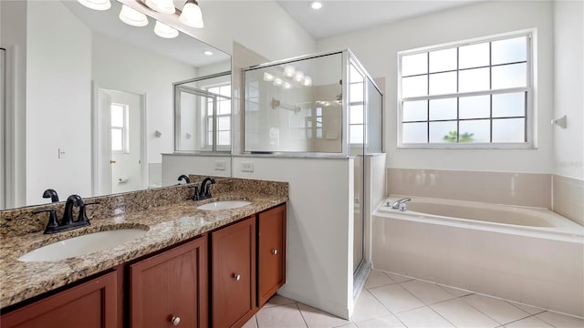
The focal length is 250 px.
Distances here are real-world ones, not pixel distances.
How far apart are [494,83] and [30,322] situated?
3.89m

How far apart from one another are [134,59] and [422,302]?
255cm

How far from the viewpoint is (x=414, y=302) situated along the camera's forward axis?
1933mm

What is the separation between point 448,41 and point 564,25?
3.06 ft

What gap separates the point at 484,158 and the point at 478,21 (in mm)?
1506

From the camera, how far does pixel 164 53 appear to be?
5.29 ft

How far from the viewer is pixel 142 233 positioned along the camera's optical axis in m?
1.14

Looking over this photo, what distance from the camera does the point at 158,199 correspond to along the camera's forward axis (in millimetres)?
1596

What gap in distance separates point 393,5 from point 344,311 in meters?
3.04

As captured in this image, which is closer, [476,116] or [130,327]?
[130,327]

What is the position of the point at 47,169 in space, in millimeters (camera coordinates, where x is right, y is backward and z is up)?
(-1048, -1095, -22)

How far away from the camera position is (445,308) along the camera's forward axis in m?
1.86

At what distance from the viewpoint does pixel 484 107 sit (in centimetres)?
290

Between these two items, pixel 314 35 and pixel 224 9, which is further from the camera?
pixel 314 35

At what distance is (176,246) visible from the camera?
1062 millimetres

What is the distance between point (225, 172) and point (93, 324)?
141 cm

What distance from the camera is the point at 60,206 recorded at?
1.13 meters

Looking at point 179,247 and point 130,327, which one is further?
point 179,247

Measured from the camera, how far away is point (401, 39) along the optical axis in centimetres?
316

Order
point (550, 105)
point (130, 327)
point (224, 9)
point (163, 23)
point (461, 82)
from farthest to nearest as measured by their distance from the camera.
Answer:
point (461, 82)
point (550, 105)
point (224, 9)
point (163, 23)
point (130, 327)

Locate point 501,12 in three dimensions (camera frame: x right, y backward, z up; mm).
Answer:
(2216, -2697, 1608)

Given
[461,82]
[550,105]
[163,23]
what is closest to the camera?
[163,23]

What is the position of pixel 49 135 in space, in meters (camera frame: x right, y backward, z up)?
(-1.03, -1.08, 0.12)
